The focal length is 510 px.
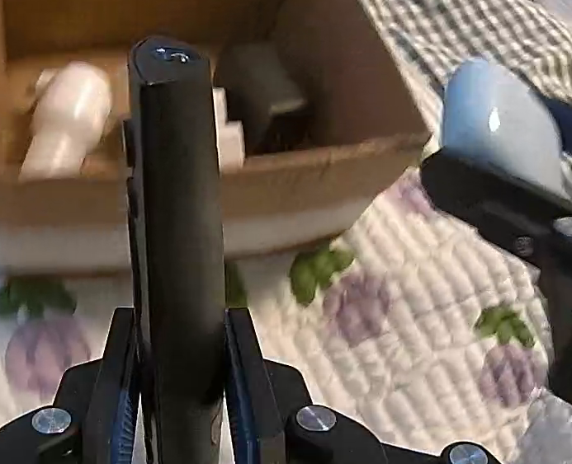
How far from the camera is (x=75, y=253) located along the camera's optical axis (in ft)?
0.746

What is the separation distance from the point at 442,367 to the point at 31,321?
0.797ft

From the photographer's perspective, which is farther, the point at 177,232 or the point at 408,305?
the point at 408,305

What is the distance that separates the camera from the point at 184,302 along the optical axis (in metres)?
0.096

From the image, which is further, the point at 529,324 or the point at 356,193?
the point at 529,324

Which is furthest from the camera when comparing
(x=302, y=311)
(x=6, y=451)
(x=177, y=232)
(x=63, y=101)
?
(x=302, y=311)

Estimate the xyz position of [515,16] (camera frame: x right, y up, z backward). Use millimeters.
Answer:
(255, 217, -467)

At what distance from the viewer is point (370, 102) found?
0.287m

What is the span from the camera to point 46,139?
254 millimetres

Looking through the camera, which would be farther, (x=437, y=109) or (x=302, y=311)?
(x=437, y=109)

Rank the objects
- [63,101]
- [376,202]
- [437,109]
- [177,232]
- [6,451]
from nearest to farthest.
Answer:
[6,451], [177,232], [63,101], [376,202], [437,109]

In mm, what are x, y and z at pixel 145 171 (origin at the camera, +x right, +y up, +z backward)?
(-24, 11, -86)

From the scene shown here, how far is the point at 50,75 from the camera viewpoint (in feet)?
0.894

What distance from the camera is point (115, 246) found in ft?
0.752

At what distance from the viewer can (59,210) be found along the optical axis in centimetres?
18.9

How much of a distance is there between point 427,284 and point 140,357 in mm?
247

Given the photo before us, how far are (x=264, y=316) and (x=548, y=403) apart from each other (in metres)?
0.201

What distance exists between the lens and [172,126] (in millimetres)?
84

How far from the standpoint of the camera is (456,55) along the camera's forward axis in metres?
0.459

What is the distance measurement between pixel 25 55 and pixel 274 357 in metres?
0.266

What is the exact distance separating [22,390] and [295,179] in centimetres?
17.2

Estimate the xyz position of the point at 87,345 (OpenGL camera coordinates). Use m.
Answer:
(-0.103, -0.062, -0.250)

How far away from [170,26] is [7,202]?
0.223m
